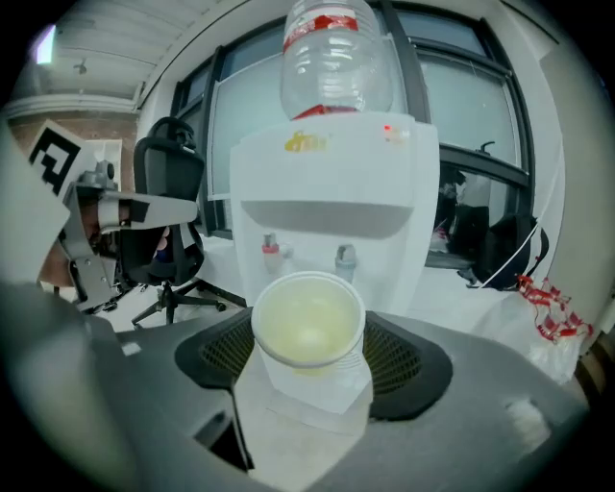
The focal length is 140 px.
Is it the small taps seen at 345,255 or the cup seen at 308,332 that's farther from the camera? the small taps
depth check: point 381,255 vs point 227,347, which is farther point 381,255
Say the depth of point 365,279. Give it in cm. 18.4 cm
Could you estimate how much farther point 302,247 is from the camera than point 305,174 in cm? 5.4 cm
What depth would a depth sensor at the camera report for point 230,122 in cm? 91.7 cm
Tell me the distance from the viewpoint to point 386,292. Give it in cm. 17.3 cm
